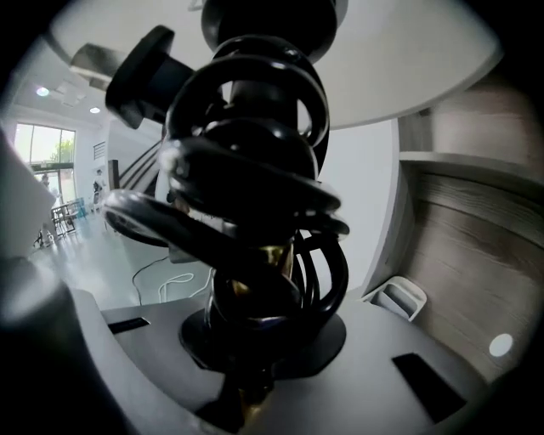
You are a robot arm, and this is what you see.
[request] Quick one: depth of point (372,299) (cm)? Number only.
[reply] 20.4
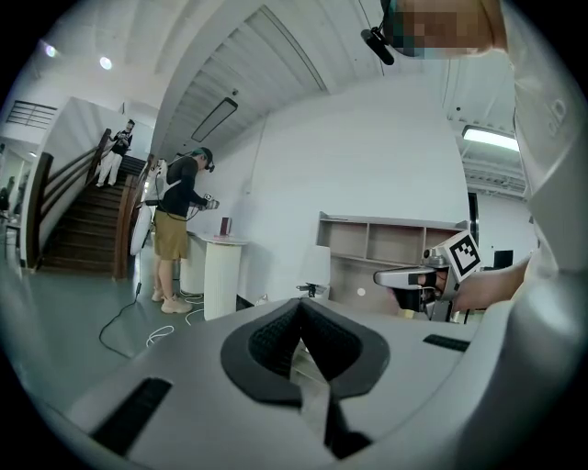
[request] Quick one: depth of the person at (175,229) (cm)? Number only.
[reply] 97.0
